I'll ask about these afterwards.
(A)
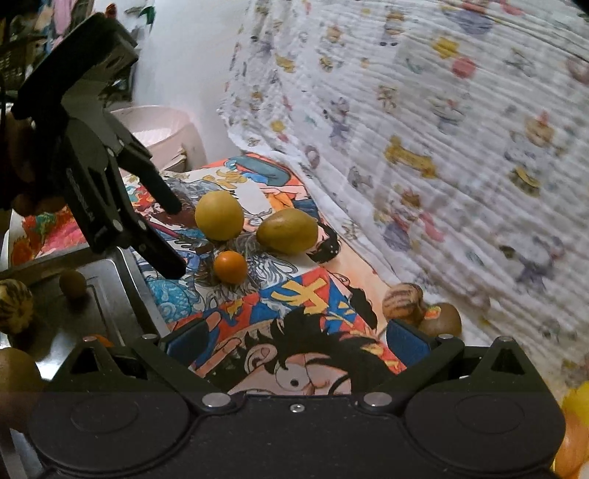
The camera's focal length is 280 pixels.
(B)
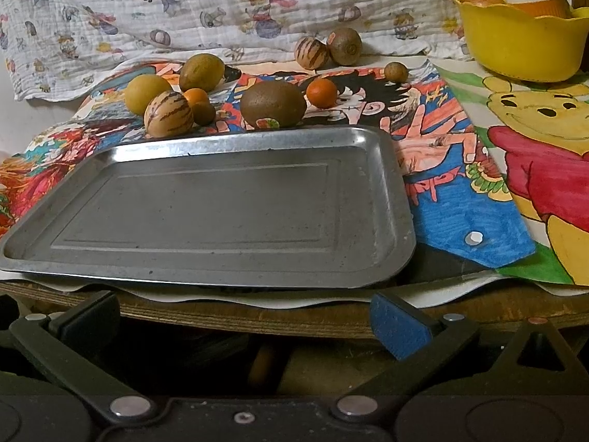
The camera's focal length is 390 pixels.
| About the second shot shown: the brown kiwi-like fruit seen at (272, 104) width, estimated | 6.4cm |
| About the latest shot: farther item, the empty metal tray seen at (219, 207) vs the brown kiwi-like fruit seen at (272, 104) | the brown kiwi-like fruit |
